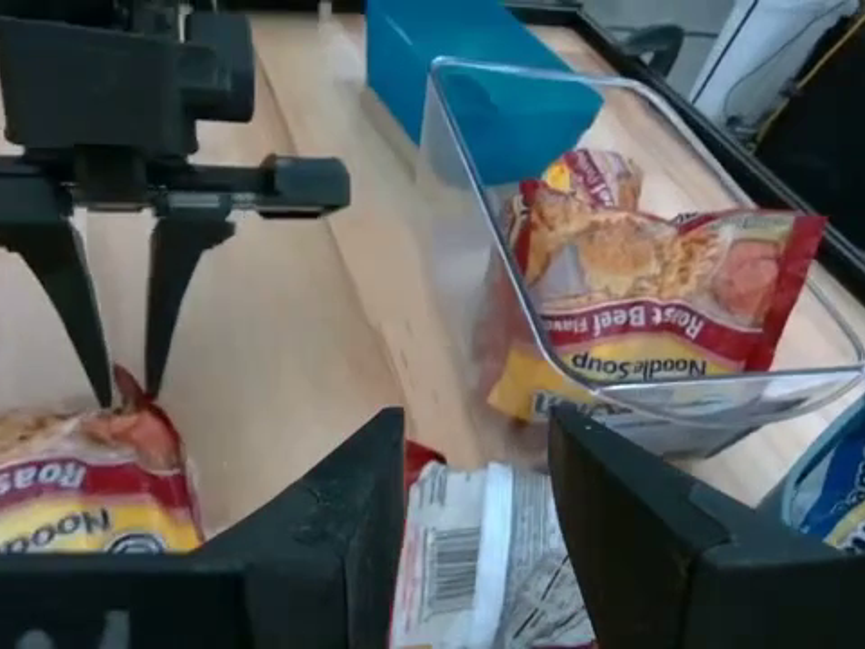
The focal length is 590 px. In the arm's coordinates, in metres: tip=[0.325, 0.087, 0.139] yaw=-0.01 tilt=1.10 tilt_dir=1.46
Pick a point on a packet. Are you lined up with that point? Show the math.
Packet: pixel (54, 480)
Spot straight below the gripper: (378, 646)
Gap right in the image ≈ -0.112 m
Gap up in the image ≈ 0.028 m
Image right, in the arm's axes = (cos(yaw), sin(yaw)) = (cos(-0.01), sin(-0.01)) = (1.000, -0.010)
Image up, in the arm's axes = (-sin(yaw), cos(yaw)) = (0.010, 1.000)
Move = gap right × image right + gap up × image up = -0.112 × (1.000, -0.010) + 0.028 × (0.010, 1.000) = (-0.112, 0.029) m
Goal = tip + move = (0.325, 0.087) + (-0.112, 0.029) = (0.213, 0.116) m
Distance to move = √((-0.112)² + 0.029²) = 0.116 m
Lined up (within 0.02 m)? 0.116 ≥ 0.02, so no
